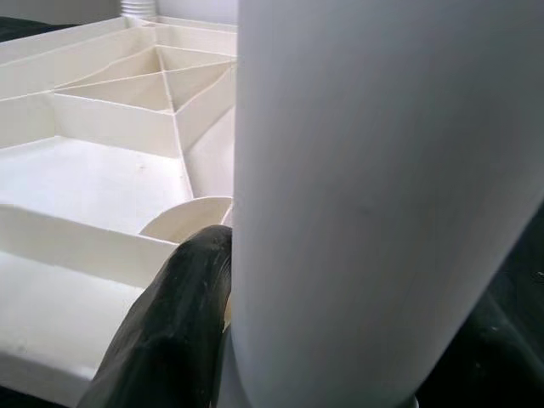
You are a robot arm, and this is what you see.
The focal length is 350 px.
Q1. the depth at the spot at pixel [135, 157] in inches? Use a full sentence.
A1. Seen from the camera, the spot at pixel [135, 157] lies at a depth of 8.7 inches.

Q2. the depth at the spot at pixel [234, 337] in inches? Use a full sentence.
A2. Seen from the camera, the spot at pixel [234, 337] lies at a depth of 2.6 inches.

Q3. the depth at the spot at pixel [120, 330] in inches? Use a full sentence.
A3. Seen from the camera, the spot at pixel [120, 330] lies at a depth of 2.4 inches.

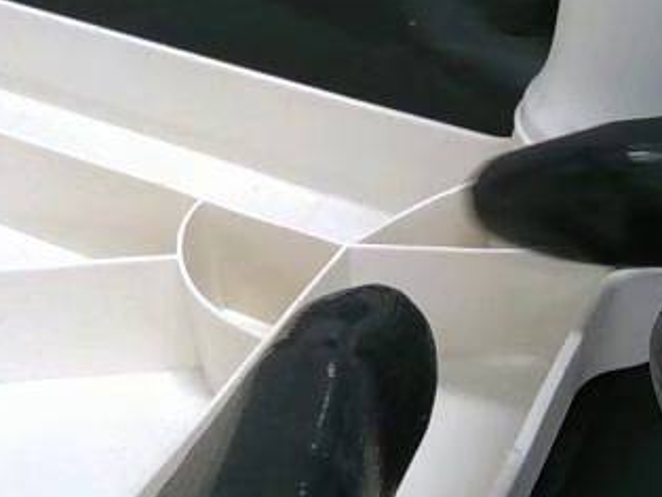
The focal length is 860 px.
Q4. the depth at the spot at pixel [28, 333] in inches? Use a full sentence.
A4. Seen from the camera, the spot at pixel [28, 333] lies at a depth of 8.2 inches.

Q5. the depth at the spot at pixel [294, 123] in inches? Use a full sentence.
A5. Seen from the camera, the spot at pixel [294, 123] lies at a depth of 9.7 inches.

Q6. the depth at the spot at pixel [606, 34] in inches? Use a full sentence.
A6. Seen from the camera, the spot at pixel [606, 34] lies at a depth of 7.3 inches.

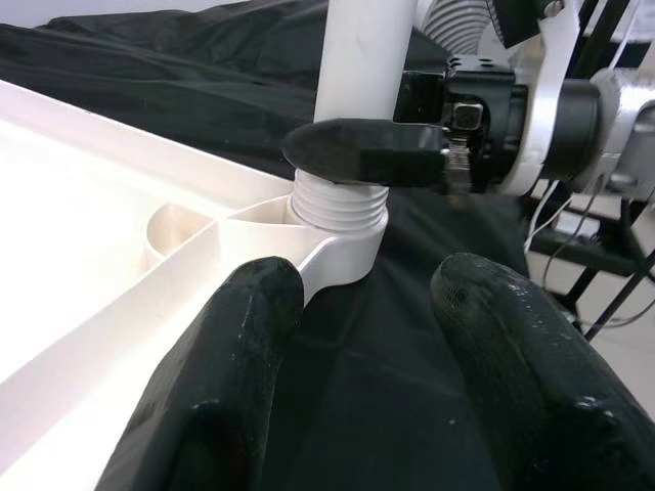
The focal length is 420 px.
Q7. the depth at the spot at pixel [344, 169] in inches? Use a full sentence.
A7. Seen from the camera, the spot at pixel [344, 169] lies at a depth of 7.5 inches.

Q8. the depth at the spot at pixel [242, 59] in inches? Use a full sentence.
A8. Seen from the camera, the spot at pixel [242, 59] lies at a depth of 24.9 inches.

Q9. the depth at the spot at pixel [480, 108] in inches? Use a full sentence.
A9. Seen from the camera, the spot at pixel [480, 108] lies at a depth of 7.0 inches.

